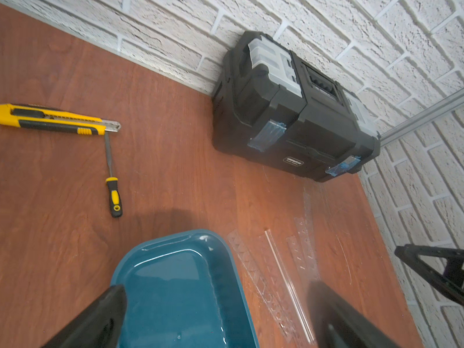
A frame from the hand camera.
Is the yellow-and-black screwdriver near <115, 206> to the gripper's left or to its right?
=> left
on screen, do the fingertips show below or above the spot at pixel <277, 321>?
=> above
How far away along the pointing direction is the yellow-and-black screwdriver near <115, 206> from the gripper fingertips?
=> 18.2 cm
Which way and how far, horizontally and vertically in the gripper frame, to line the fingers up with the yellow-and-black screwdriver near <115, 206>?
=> left: 15.4 cm; down: 7.9 cm
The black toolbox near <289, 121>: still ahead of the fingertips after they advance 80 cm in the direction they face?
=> no
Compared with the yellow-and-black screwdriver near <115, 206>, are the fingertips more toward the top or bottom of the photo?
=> bottom
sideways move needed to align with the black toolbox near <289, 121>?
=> right: 13.6 cm
